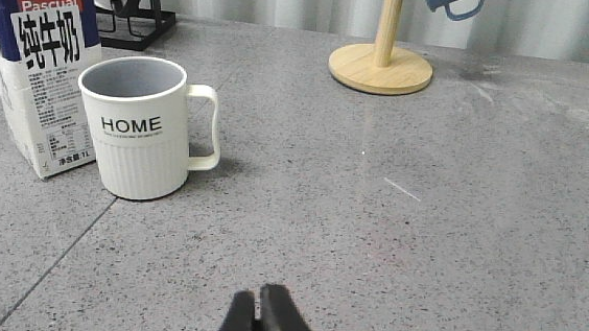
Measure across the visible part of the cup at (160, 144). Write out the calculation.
Actual size ~ 11.7 cm
Endpoints: (140, 56), (171, 192)
Apparent size = sqrt((171 - 140)**2 + (192 - 56)**2) = 139 px
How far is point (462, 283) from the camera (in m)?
0.364
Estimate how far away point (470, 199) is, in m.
0.442
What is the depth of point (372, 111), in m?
0.569
